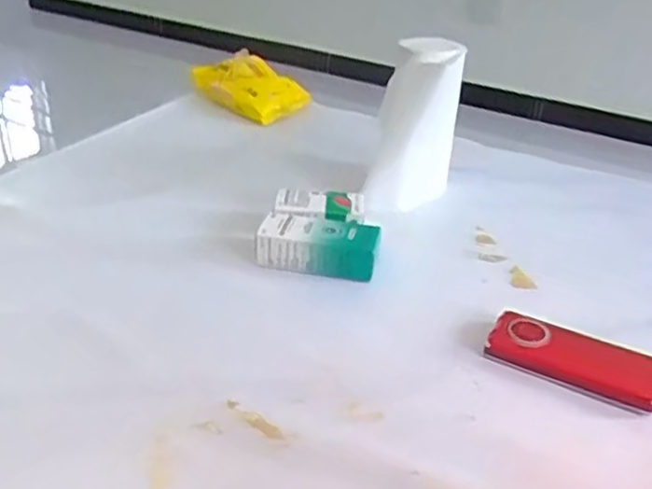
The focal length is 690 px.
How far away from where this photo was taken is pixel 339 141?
30.51 inches

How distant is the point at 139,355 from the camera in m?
0.492

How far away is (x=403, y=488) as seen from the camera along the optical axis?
1.348 feet

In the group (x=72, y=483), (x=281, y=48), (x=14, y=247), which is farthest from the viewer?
(x=281, y=48)

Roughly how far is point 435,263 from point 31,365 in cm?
31.7

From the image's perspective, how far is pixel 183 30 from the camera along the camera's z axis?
1575mm

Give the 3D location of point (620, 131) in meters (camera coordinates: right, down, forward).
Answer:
(0.481, -0.185, 1.128)

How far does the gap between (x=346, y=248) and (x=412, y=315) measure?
0.079m

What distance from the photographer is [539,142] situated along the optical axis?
1245 millimetres

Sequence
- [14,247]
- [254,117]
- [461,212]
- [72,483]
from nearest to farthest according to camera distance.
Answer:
[72,483], [14,247], [461,212], [254,117]

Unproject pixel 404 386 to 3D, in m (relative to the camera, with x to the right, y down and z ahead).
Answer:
(0.054, 0.097, 0.474)

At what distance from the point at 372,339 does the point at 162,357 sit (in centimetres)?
15.1

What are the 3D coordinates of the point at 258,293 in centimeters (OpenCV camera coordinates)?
(-5.2, 3.8, 54.0)

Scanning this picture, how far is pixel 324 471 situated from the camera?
1.366ft

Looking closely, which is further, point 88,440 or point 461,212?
point 461,212

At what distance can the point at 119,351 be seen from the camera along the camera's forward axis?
49.4 centimetres

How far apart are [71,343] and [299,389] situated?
169 mm

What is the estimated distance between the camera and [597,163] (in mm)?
1274

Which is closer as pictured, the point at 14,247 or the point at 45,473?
the point at 45,473

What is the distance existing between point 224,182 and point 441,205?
21.8cm

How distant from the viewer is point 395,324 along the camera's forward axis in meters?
0.526

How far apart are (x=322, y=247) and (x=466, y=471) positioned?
0.216 m

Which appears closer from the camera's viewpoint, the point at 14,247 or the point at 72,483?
the point at 72,483
